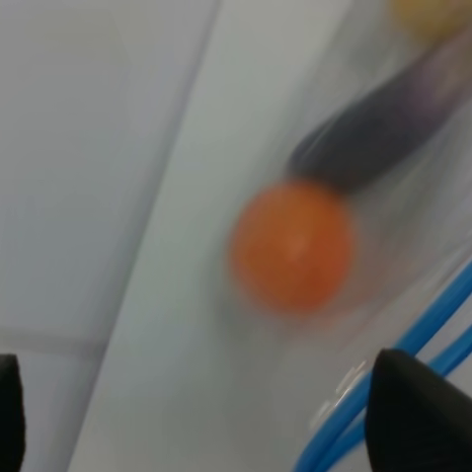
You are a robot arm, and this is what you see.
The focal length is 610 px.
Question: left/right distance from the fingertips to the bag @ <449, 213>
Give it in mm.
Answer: 157 millimetres to the right

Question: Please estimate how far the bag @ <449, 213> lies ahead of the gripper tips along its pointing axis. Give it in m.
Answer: 0.241 metres

